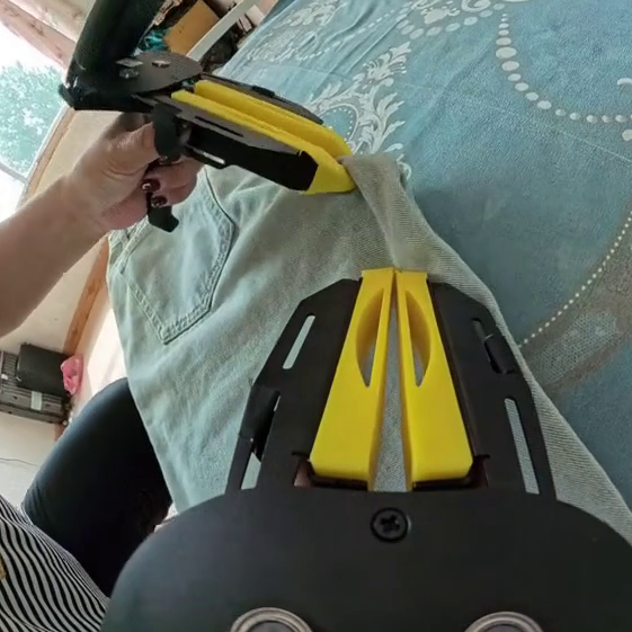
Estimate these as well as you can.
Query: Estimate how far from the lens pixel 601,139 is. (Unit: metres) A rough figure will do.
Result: It's roughly 0.11 metres from the lens.
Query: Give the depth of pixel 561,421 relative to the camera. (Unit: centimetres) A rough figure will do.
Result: About 10 centimetres from the camera.
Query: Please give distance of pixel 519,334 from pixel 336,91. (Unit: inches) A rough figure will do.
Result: Around 12 inches.
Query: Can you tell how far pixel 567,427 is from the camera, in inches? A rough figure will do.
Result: Approximately 4 inches.
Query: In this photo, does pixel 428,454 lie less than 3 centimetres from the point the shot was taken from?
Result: nope
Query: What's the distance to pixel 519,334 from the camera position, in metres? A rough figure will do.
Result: 0.13 metres or so.
